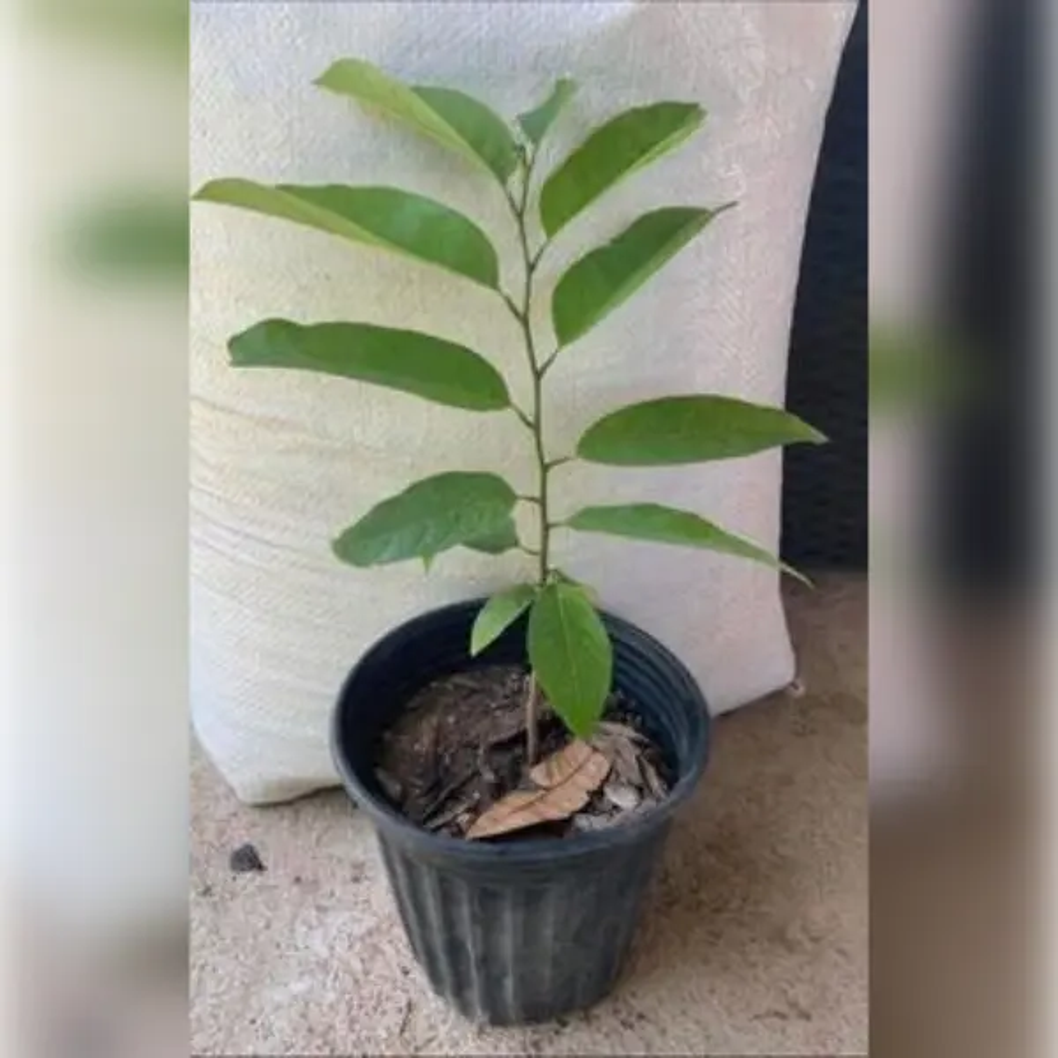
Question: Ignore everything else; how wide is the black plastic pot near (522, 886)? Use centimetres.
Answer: approximately 14.6 centimeters

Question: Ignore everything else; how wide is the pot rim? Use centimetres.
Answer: approximately 15.9 centimeters

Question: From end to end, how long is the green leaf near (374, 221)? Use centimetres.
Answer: approximately 12.5 centimeters

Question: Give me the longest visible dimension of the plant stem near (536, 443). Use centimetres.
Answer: approximately 26.6 centimeters

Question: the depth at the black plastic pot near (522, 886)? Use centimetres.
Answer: approximately 108.0 centimeters

